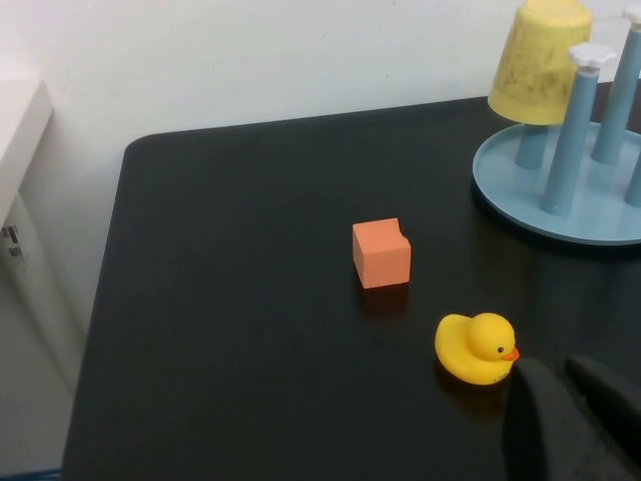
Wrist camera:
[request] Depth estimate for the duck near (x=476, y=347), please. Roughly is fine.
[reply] 39 cm
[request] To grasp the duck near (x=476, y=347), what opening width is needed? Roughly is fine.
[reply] 5 cm
